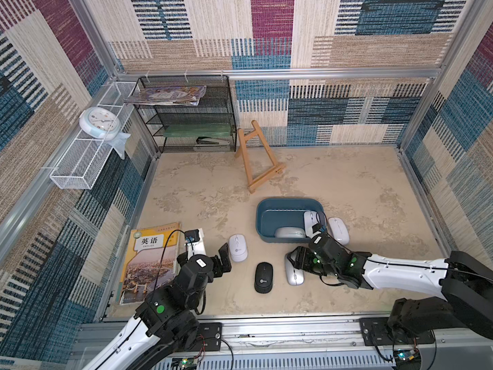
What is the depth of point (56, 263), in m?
0.69
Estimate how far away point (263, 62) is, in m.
0.94
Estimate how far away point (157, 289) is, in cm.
57.8
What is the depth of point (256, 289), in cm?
82.0
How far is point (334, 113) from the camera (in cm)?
113.2
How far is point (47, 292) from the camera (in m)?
0.66
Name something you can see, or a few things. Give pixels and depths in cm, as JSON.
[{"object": "white mouse", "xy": [237, 242], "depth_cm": 90.9}, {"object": "black mouse", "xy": [264, 270], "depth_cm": 85.2}, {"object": "wooden easel stand", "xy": [252, 185], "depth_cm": 103.1}, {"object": "black stapler", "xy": [202, 140], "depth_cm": 111.6}, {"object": "white wire basket", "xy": [78, 168], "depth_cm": 71.0}, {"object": "magazine on rack", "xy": [158, 95], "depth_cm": 88.9}]
